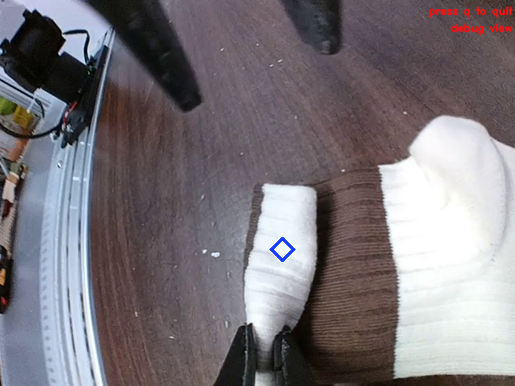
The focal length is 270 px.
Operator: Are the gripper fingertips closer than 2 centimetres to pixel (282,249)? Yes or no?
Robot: no
